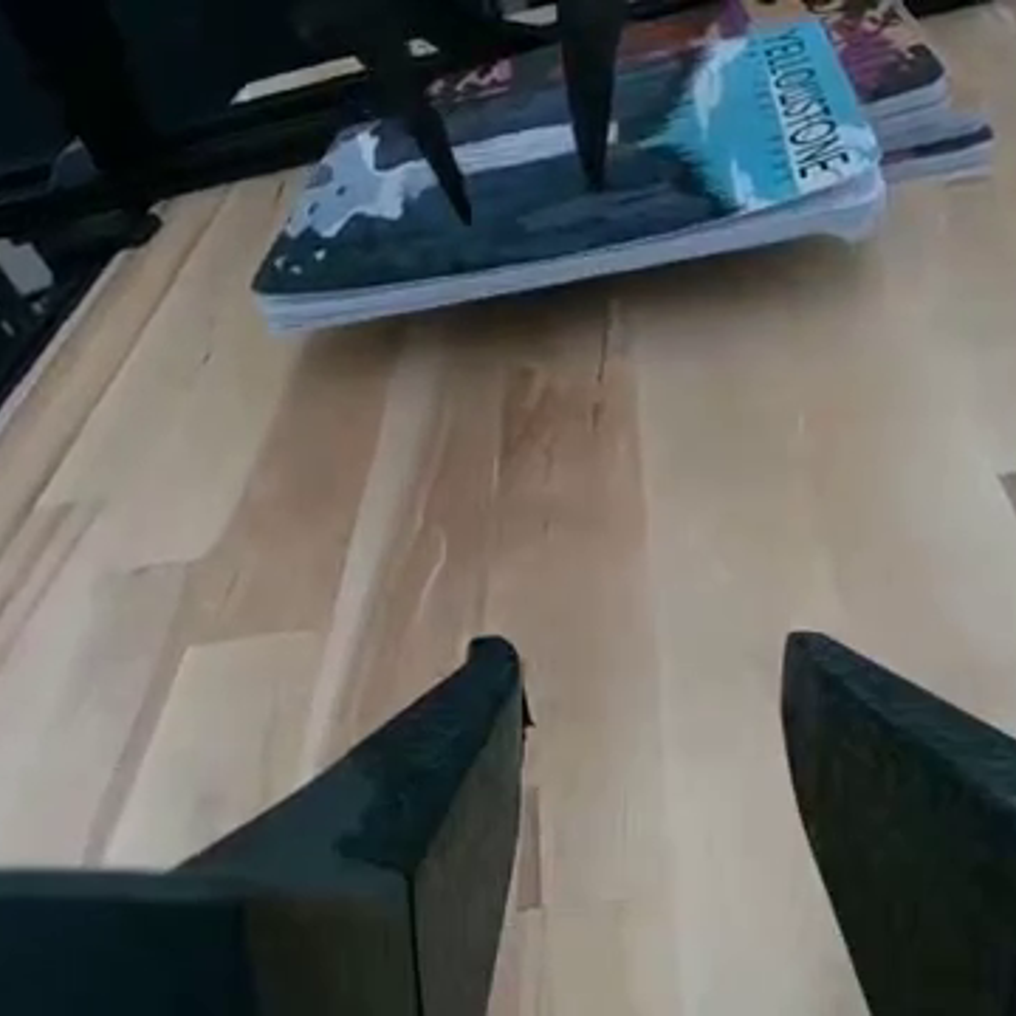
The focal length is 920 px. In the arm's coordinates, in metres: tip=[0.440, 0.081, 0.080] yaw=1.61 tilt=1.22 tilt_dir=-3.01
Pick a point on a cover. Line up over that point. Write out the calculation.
Cover: at (740, 128)
Where the gripper would land: (745, 958)
Gap right in the picture ~ 0.040 m
Gap up in the picture ~ 0.260 m
Picture right, in the arm's axes = (cos(yaw), sin(yaw)) = (cos(1.61), sin(1.61)) = (-0.039, 0.999)
Picture up, in the arm's axes = (-sin(yaw), cos(yaw)) = (-0.999, -0.039)
Move = gap right * picture right + gap up * picture up = 0.040 * (-0.039, 0.999) + 0.260 * (-0.999, -0.039) = (-0.261, 0.030) m
Target = tip + move = (0.440, 0.081) + (-0.261, 0.030) = (0.179, 0.111) m
Distance to move = sqrt((-0.261)**2 + 0.030**2) = 0.263 m
Lined up before moving (within 0.02 m)? 0.263 >= 0.02, so no
